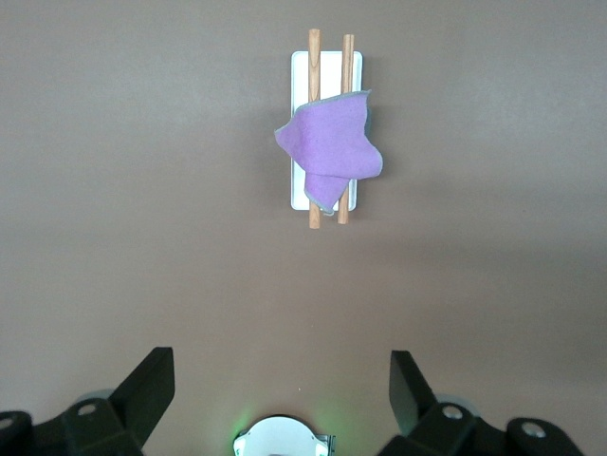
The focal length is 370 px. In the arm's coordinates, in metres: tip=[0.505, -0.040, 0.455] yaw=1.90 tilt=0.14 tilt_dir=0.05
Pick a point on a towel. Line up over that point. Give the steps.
Towel: pixel (332, 146)
Where the gripper would land: (310, 208)
Gap right in the picture ≈ 0.032 m
Gap up in the picture ≈ 0.099 m
Picture right, in the arm's axes = (cos(yaw), sin(yaw)) = (cos(1.90), sin(1.90)) = (-0.323, 0.946)
Picture up, in the arm's axes = (-sin(yaw), cos(yaw)) = (-0.946, -0.323)
Move = gap right * picture right + gap up * picture up = 0.032 * (-0.323, 0.946) + 0.099 * (-0.946, -0.323) = (-0.104, -0.002) m
Goal = tip + move = (0.505, -0.040) + (-0.104, -0.002) = (0.401, -0.042) m
Distance to move = sqrt((-0.104)^2 + (-0.002)^2) = 0.104 m
Lined up to begin with (within 0.02 m)? 0.104 >= 0.02, so no
